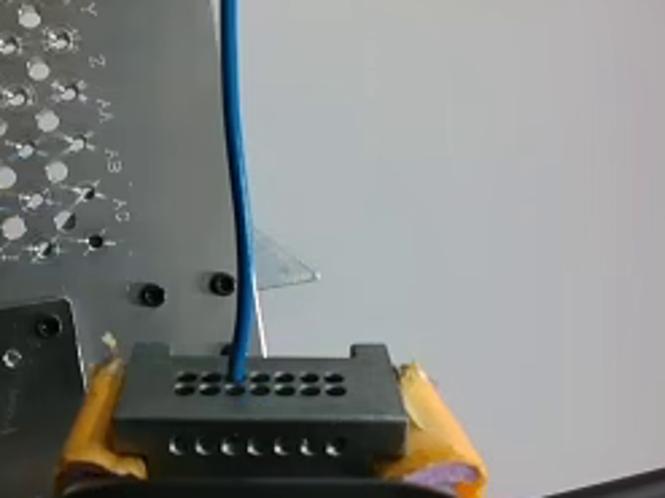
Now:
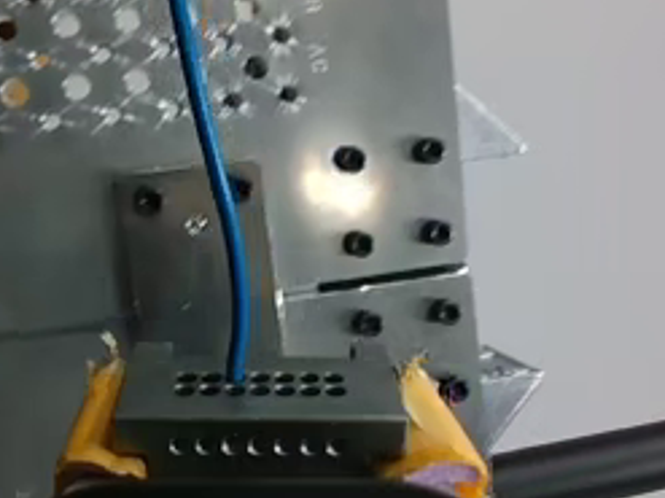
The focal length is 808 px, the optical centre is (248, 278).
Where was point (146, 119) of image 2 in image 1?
out of view
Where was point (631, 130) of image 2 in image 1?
[418, 257]
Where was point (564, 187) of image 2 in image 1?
[361, 307]
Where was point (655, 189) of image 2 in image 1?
[446, 306]
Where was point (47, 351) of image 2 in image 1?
out of view
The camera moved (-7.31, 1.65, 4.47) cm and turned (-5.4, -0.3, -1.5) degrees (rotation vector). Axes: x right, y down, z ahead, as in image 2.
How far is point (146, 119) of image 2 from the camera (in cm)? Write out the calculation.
Same point in image 1: out of view, so can't triangulate
Estimated depth: about 27.1 cm
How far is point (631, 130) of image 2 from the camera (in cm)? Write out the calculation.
Same point in image 1: (418, 257)
Lens distortion: small
With the camera's turn undone = (418, 257) rotated by (5.4, 0.3, 1.5) degrees = (425, 185)
Disparity in x = 425 - 631 = -206 px
Pixels from centre = 425 - 248 = 177 px
Depth = (focal length * move right - pixels from centre * move ahead) / disparity = (808 * (-7.31) - 177 * 4.47) / (-206) = (-5906.48 - 791.19) / (-206) = -6697.67 / (-206) = 32.5 cm
